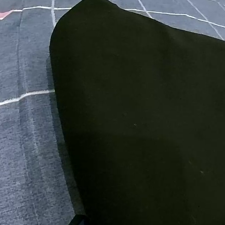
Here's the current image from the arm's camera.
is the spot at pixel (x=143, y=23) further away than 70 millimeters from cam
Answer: yes
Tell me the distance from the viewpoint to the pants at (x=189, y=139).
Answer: 127 millimeters
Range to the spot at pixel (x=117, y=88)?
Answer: 133 millimeters
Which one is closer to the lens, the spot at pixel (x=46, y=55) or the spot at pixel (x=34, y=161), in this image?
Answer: the spot at pixel (x=34, y=161)
